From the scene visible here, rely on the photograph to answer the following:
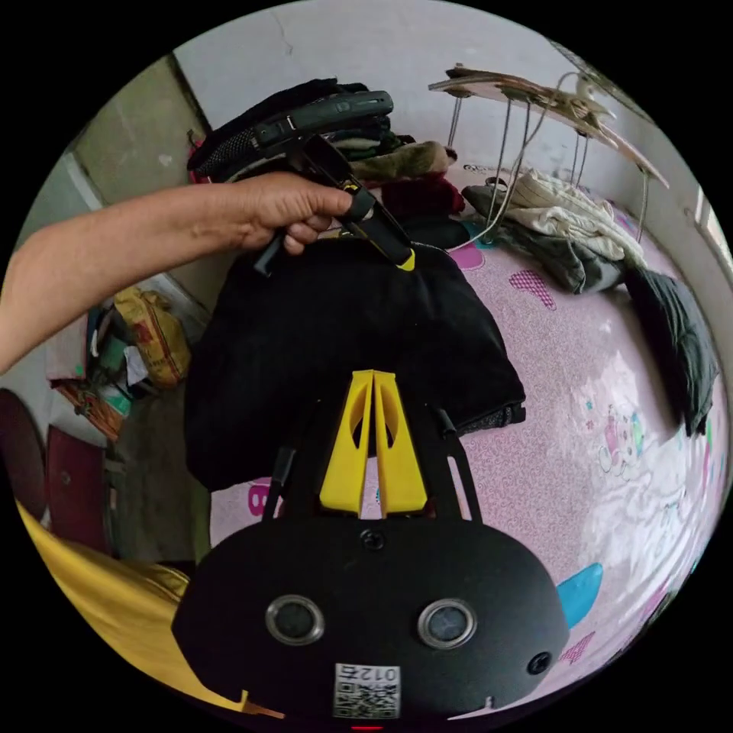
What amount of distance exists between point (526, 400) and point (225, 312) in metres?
0.441

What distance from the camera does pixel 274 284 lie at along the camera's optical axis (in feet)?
0.811

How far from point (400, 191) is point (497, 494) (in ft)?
2.142

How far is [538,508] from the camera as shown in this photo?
0.194 meters

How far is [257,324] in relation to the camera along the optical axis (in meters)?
0.223

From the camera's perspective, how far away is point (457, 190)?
424 mm

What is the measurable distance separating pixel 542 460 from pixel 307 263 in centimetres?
41.5

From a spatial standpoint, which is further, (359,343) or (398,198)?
(398,198)

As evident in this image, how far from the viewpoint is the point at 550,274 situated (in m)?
0.343

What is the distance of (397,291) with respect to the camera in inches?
8.37

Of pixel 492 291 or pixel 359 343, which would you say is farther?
pixel 492 291

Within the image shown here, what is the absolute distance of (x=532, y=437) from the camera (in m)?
0.235

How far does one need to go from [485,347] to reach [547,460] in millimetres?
198

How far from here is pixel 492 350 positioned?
186 mm

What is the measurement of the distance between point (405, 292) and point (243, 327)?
7.49 inches

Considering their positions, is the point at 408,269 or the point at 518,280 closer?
the point at 408,269

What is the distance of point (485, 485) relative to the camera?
8.76 inches

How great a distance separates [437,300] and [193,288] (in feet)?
6.317

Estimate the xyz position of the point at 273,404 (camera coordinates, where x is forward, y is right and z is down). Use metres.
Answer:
(0.186, -0.089, 0.029)

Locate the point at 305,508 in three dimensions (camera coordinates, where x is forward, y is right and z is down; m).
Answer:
(0.056, -0.020, 0.041)

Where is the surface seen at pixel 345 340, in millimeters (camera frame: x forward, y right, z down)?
(199, -22, -31)
